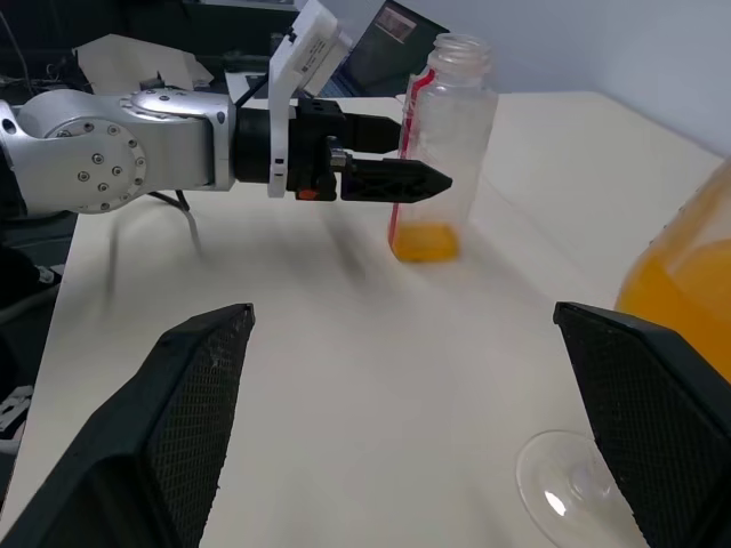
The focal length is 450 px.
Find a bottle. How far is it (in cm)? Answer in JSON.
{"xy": [450, 105], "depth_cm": 28.8}
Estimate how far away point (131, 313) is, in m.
0.290
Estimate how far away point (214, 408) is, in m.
0.079
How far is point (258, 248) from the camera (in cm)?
35.1
